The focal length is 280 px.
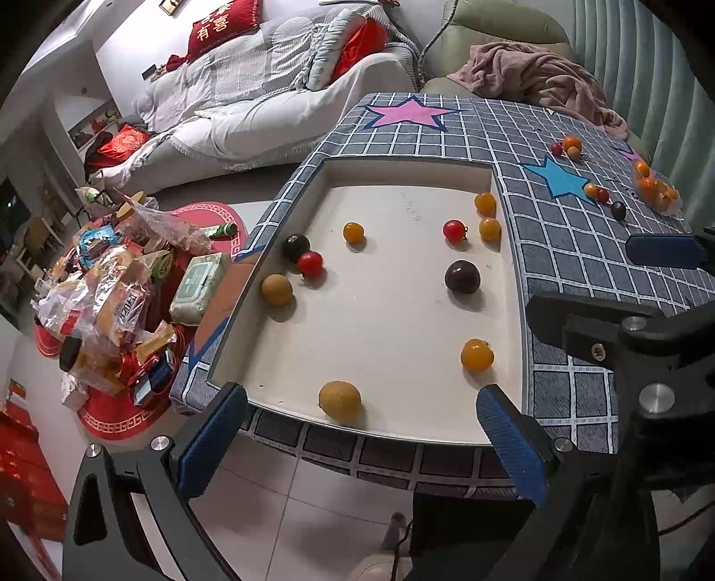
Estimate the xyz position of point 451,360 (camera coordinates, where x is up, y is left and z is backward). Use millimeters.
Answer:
(-39, -65, -187)

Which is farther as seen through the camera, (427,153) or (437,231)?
(427,153)

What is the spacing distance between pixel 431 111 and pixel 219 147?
116.3 cm

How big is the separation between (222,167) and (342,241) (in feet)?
4.596

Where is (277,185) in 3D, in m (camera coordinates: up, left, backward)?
(0.621, 0.431, -1.287)

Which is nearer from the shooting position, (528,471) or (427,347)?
(528,471)

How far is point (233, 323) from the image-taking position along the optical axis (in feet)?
0.637

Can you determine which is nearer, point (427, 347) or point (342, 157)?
point (427, 347)

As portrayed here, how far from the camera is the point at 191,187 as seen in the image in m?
1.545

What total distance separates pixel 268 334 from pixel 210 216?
668 mm

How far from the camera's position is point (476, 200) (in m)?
0.257

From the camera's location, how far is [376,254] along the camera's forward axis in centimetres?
25.0

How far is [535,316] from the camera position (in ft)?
0.283

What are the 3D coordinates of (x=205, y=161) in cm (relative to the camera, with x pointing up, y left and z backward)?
(80.0, 85.9, -120.4)

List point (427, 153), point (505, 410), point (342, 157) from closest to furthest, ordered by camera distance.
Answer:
point (505, 410) → point (342, 157) → point (427, 153)

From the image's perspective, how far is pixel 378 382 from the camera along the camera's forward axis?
186mm

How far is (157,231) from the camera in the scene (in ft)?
1.602

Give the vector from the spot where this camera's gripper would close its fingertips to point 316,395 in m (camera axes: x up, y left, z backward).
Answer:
(-0.029, 0.031, -0.056)

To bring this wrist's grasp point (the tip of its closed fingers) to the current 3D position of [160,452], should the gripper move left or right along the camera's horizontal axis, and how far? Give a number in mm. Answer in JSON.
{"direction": "left", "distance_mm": 59}

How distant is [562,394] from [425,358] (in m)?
0.114

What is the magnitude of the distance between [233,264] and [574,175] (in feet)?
1.631

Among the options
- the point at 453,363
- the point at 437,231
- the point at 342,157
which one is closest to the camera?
the point at 453,363

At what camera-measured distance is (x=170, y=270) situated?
0.493 metres

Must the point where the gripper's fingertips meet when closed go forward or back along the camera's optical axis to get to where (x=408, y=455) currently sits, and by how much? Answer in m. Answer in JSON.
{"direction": "forward", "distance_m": 0.025}

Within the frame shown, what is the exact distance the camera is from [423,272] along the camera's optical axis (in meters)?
0.231

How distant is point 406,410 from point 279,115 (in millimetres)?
1239

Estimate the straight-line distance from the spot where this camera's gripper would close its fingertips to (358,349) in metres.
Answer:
0.071
